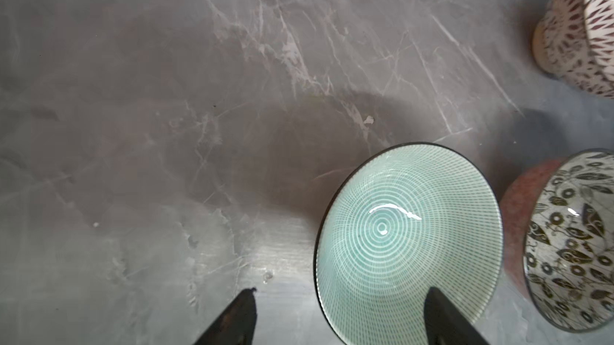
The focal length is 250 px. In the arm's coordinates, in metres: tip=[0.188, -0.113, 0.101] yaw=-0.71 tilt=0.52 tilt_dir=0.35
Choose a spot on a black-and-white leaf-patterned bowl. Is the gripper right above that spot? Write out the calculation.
Black-and-white leaf-patterned bowl: pixel (587, 241)
Spot straight below the gripper: (325, 265)
Gap right in the picture: about 0.224 m
Gap up in the picture: about -0.016 m (measured in the arm's xy plane; from this camera angle, the point appears above the landing spot)
Picture right, in the arm's axes = (cos(yaw), sin(yaw)) = (cos(-0.71), sin(-0.71)) = (0.758, -0.652)
Picture up, in the arm's axes = (-sin(yaw), cos(yaw)) = (0.652, 0.758)
Move = gap right * picture right + gap up * picture up = 0.224 * (0.758, -0.652) + (-0.016) * (0.652, 0.758) = (0.159, -0.158) m
Goal = tip + move = (0.188, -0.113) + (0.159, -0.158) = (0.347, -0.271) m
Distance to move = sqrt(0.159^2 + (-0.158)^2) = 0.224 m
Lined up (within 0.02 m)? 0.224 >= 0.02, so no
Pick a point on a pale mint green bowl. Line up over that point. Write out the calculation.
Pale mint green bowl: pixel (410, 235)
Spot straight below the gripper: (325, 265)
Gap right in the picture: about 0.071 m
Gap up in the picture: about -0.003 m
Picture right, in the arm's axes = (cos(yaw), sin(yaw)) = (cos(-0.71), sin(-0.71)) = (0.758, -0.652)
Picture up, in the arm's axes = (-sin(yaw), cos(yaw)) = (0.652, 0.758)
Move = gap right * picture right + gap up * picture up = 0.071 * (0.758, -0.652) + (-0.003) * (0.652, 0.758) = (0.052, -0.049) m
Goal = tip + move = (0.188, -0.113) + (0.052, -0.049) = (0.240, -0.162) m
Distance to move = sqrt(0.052^2 + (-0.049)^2) = 0.071 m
Lined up before the move (within 0.02 m)? 0.071 >= 0.02, so no
